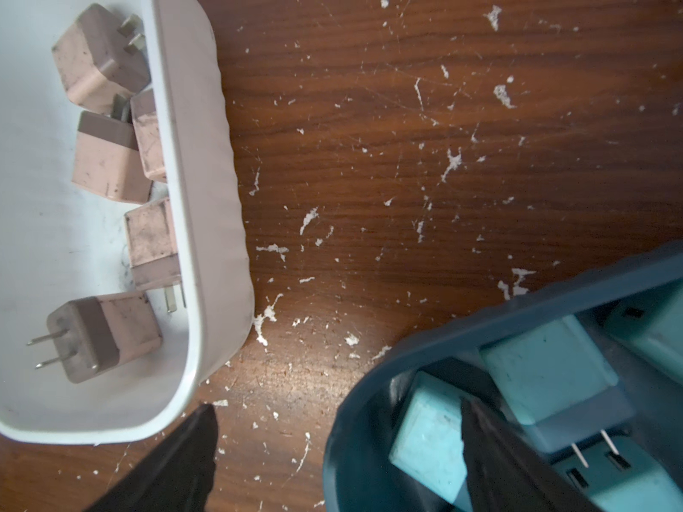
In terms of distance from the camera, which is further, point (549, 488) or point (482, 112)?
point (482, 112)

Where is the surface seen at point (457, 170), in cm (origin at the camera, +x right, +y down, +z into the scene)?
(6.1, -4.2, 15.8)

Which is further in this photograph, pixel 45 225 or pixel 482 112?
pixel 45 225

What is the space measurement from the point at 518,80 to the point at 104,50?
0.765ft

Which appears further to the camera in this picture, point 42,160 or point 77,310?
point 42,160

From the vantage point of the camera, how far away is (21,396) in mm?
152

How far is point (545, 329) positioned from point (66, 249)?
0.294m

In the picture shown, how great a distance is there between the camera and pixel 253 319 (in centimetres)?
18.0

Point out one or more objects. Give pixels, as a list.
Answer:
- dark teal tub [483, 326]

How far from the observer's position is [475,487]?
0.085 meters

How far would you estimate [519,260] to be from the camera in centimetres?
15.3

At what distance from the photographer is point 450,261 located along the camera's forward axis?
15.9 cm

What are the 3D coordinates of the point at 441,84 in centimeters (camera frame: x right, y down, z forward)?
(5.3, -8.6, 15.8)

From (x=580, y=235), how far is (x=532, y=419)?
0.276 ft

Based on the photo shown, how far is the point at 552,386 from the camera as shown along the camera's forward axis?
12.8 cm

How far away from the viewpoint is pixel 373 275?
0.167m

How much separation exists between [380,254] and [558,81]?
11.6 centimetres

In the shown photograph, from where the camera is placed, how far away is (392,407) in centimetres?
16.0
